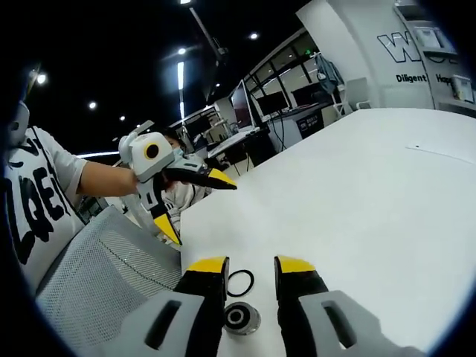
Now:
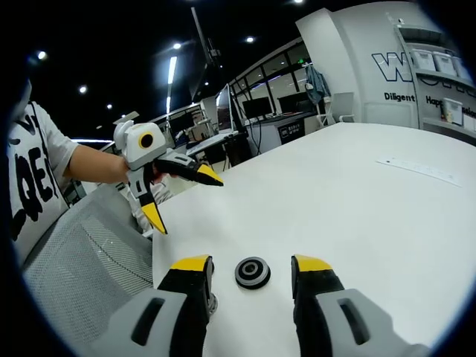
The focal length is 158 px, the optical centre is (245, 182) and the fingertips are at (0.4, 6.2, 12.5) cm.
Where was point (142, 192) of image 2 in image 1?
[153, 204]
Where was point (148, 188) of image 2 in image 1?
[159, 199]
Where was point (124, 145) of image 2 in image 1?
[130, 158]
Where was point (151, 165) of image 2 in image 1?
[161, 175]
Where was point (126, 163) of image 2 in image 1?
[135, 176]
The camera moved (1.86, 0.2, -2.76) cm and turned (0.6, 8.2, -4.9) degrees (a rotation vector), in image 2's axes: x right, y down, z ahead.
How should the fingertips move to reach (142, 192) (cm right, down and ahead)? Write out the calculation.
Same point in image 1: (153, 204)
Lens distortion: too large to triangulate
Estimated depth: about 19.7 cm
Right of the camera: about -15.3 cm
Down from the camera: about 1.5 cm
Offset = (right, down, depth) - fingertips = (-15.3, 1.5, 19.7) - (0.4, 6.2, 12.5) = (-15.7, -4.7, 7.2) cm
Would the fingertips close on that exact spot? no
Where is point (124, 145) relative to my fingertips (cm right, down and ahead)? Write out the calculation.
Same point in image 1: (130, 158)
Lens distortion: too large to triangulate
Estimated depth: about 19.9 cm
Right of the camera: about -20.0 cm
Down from the camera: about -6.1 cm
Offset = (right, down, depth) - fingertips = (-20.0, -6.1, 19.9) - (0.4, 6.2, 12.5) = (-20.4, -12.3, 7.4) cm
Would the fingertips close on that exact spot? no
